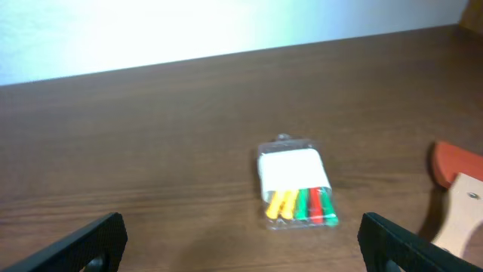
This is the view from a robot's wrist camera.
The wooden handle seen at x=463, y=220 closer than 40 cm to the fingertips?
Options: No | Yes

Yes

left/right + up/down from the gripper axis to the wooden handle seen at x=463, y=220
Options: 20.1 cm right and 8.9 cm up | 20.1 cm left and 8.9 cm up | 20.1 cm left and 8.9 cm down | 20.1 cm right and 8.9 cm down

20.1 cm right and 8.9 cm down

